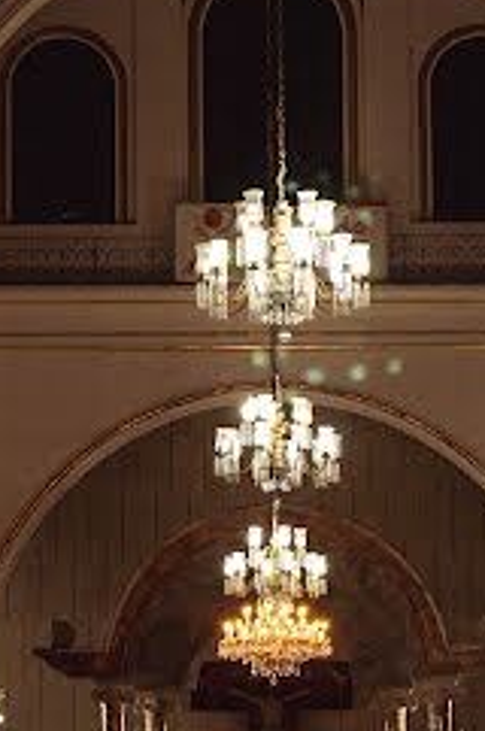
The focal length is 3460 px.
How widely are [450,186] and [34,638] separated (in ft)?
19.4

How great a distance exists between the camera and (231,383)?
31.5 metres

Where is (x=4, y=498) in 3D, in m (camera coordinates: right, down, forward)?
(-2.13, 1.19, 31.06)

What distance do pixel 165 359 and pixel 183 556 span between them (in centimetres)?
255

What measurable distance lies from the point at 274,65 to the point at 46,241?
2645mm

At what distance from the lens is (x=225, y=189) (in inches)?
1259

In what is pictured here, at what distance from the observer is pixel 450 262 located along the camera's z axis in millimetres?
31753

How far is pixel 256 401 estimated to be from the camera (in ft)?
89.5

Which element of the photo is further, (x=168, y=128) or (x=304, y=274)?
(x=168, y=128)

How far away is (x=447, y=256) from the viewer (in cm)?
3177

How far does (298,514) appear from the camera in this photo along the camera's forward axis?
108 ft

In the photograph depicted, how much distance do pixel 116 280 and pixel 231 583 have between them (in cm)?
383

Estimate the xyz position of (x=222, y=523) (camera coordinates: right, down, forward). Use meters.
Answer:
(-0.19, 1.50, 32.99)

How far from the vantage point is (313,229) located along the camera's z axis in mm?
24254

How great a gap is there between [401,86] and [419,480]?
12.7 feet

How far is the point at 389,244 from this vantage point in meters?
31.6

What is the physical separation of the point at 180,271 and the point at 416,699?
5.07 m

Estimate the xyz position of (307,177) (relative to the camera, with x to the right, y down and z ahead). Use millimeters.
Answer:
(601, -1732, 31887)

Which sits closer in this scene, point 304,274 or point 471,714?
point 304,274

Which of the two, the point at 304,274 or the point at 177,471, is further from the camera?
the point at 177,471

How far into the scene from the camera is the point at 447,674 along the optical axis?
108ft
